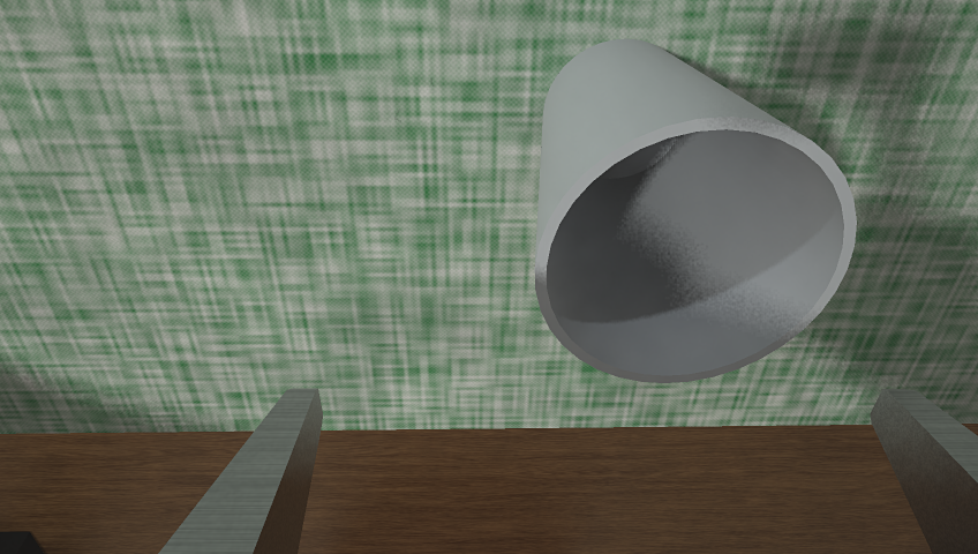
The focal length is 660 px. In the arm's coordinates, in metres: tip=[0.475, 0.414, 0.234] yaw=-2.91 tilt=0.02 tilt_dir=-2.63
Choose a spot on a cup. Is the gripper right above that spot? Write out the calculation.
Cup: at (679, 219)
Where the gripper would land: (522, 60)
Gap right in the picture ~ 0.055 m
Gap up in the picture ~ -0.044 m
Picture right, in the arm's axes = (cos(yaw), sin(yaw)) = (cos(-2.91), sin(-2.91)) = (-0.973, -0.230)
Picture up, in the arm's axes = (-sin(yaw), cos(yaw)) = (0.230, -0.973)
Move = gap right * picture right + gap up * picture up = 0.055 * (-0.973, -0.230) + (-0.044) * (0.230, -0.973) = (-0.064, 0.030) m
New position = tip + move = (0.475, 0.414) + (-0.064, 0.030) = (0.411, 0.444) m
Length of the move = sqrt((-0.064)**2 + 0.030**2) = 0.071 m
Lined up (within 0.02 m)? 0.071 >= 0.02, so no
